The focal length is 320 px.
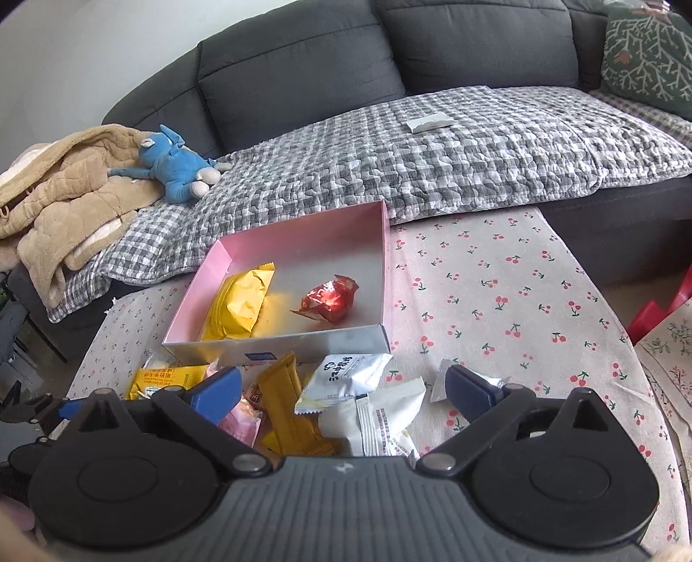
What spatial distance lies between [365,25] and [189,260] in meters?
0.792

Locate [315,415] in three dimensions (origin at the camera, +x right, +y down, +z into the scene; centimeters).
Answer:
(-2.0, 8.8, 22.1)

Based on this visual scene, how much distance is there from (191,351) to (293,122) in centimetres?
70.9

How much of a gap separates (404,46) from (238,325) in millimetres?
841

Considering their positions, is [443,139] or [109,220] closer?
[443,139]

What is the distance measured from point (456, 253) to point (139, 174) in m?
0.908

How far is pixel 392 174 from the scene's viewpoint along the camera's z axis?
413mm

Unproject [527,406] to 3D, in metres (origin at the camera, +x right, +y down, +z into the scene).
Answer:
(0.050, 0.031, 0.073)

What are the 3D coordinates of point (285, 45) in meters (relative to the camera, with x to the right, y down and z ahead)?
(-0.162, -0.704, 0.701)

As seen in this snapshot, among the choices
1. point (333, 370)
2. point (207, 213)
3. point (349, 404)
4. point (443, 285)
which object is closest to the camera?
point (349, 404)

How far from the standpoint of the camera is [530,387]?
8.48 inches

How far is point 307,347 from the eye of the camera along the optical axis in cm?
28.2

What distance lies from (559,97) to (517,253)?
22.98 inches

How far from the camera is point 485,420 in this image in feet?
0.226

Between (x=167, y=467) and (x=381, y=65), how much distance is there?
37.31 inches

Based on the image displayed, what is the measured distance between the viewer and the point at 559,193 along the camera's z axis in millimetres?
349

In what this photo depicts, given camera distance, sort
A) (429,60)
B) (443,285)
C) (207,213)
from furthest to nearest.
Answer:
(429,60) > (207,213) > (443,285)

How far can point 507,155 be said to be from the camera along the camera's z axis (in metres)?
0.374

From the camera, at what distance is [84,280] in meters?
0.613

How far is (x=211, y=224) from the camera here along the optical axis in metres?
0.510

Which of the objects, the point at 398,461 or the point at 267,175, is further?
the point at 267,175

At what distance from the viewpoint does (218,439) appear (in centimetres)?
6.3

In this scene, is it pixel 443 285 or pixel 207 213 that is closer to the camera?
pixel 443 285
